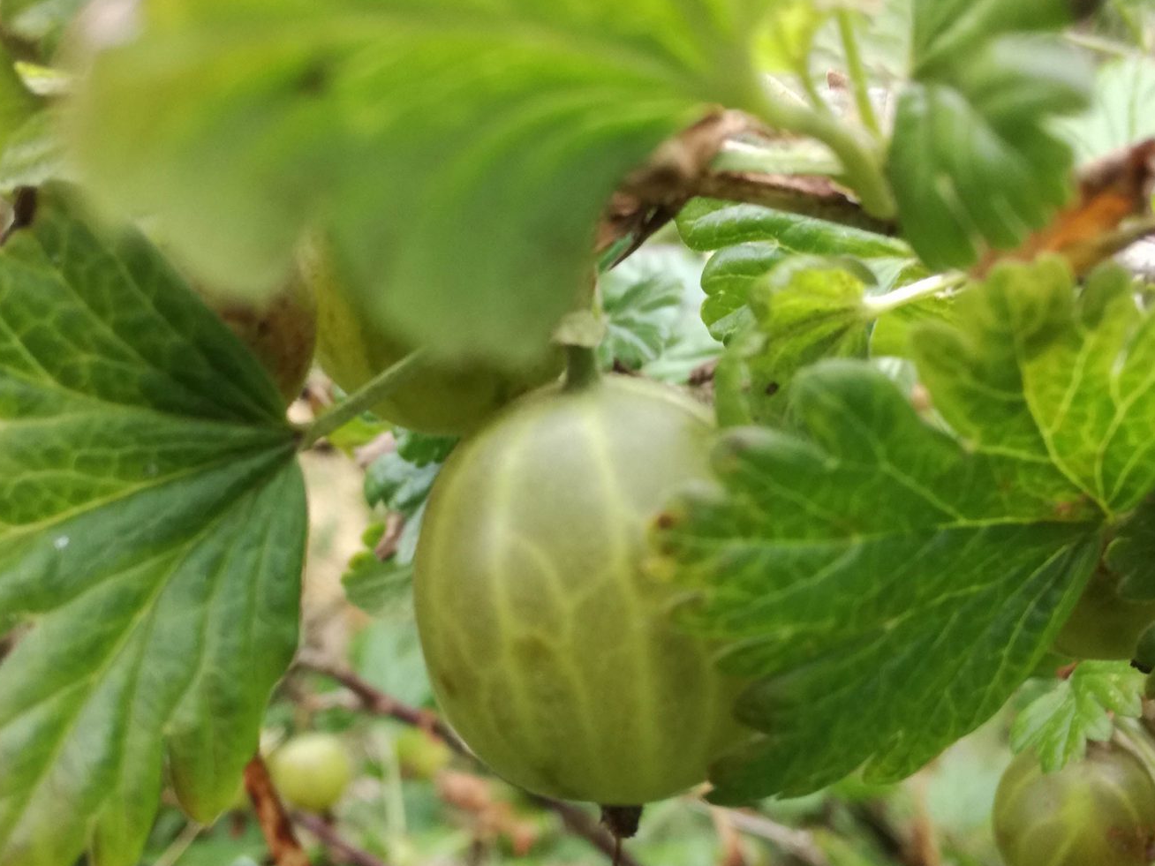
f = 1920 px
Q1. Estimate the actual length of the unripe green gooseberry at (570,595). (Unit: cm) Answer in JSON.
A1. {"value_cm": 2.3}

